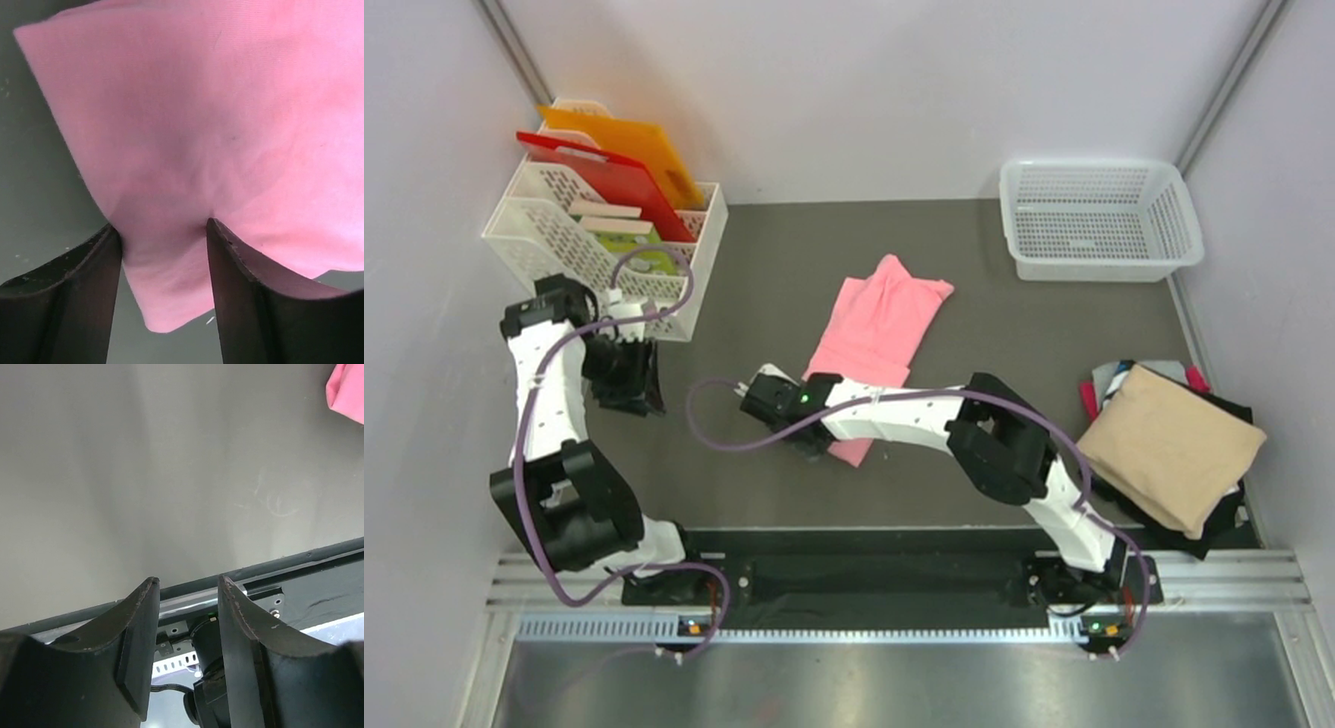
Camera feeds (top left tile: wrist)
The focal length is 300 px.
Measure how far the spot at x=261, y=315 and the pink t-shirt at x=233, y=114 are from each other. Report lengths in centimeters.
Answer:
roughly 8.5 centimeters
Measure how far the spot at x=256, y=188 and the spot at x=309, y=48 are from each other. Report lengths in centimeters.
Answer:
roughly 6.6 centimeters
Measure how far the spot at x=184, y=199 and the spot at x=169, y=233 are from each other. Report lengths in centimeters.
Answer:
roughly 1.7 centimeters
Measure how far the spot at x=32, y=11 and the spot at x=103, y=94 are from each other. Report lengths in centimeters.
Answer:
roughly 3.9 centimeters
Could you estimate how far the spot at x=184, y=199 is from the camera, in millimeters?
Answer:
The depth is 130 millimeters.
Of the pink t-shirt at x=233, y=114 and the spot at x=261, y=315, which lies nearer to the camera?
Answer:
The nearer one is the spot at x=261, y=315.
